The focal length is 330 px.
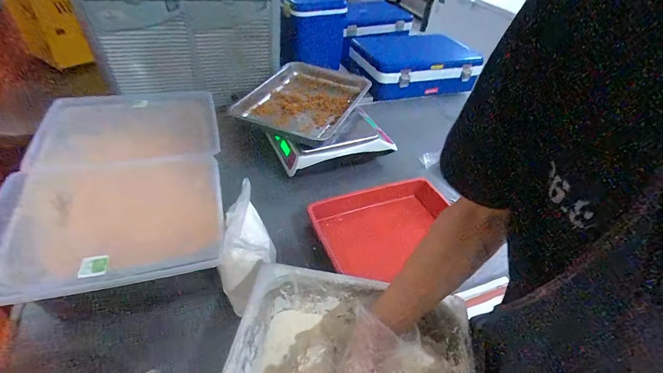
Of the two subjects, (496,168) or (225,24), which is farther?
(225,24)

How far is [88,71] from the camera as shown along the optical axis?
107.8 centimetres

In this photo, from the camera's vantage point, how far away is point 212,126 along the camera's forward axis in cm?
95.2

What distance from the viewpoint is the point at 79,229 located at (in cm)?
66.9

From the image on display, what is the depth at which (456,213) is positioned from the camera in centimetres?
44.8

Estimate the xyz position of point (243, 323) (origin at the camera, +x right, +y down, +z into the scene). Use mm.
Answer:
(-122, 191, 457)

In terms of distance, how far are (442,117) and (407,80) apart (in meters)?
0.224

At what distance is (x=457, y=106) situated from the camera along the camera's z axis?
1372 mm

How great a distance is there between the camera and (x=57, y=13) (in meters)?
1.038

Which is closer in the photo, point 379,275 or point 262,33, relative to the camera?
point 379,275

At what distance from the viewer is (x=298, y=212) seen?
3.078ft

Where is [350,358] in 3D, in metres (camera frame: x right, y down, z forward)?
(0.026, 0.239, 0.458)

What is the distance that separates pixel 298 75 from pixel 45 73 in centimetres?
78.1

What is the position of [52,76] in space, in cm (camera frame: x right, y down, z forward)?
(-88.0, -34.6, 103.8)

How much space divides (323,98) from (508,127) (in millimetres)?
727

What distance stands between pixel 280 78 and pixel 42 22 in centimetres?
80.6

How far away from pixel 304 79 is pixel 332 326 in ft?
2.601

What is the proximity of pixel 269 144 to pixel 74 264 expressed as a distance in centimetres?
47.8

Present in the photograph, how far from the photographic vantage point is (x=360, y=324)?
479 mm

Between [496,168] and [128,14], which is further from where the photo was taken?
[128,14]

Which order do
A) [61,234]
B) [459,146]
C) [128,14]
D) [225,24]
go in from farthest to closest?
[225,24] > [128,14] > [61,234] > [459,146]

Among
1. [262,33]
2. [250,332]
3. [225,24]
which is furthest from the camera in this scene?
[262,33]

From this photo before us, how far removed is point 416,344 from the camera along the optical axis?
48.0 centimetres
